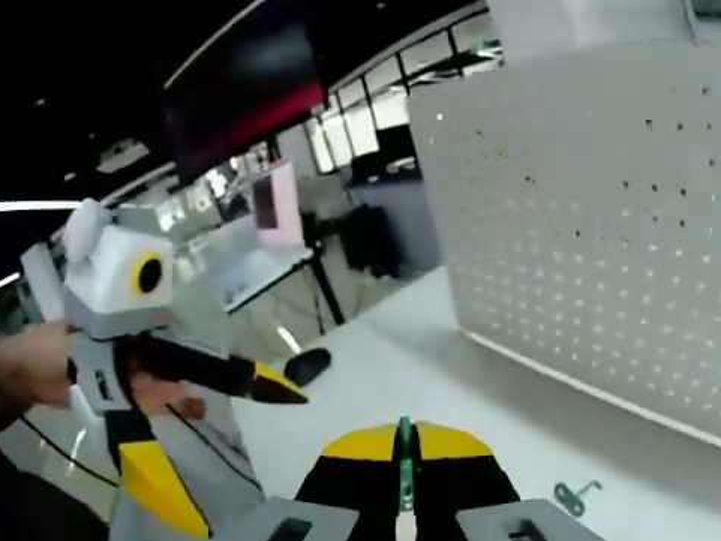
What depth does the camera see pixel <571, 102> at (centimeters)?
Close to 19 cm.
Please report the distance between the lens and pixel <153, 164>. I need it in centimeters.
468 cm from the camera.
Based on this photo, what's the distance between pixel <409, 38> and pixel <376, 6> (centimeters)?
109 cm
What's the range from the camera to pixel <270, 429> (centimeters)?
Maybe 44 cm.
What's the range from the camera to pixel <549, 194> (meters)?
Roughly 0.26 m.
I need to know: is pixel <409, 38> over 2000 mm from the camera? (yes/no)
Yes.
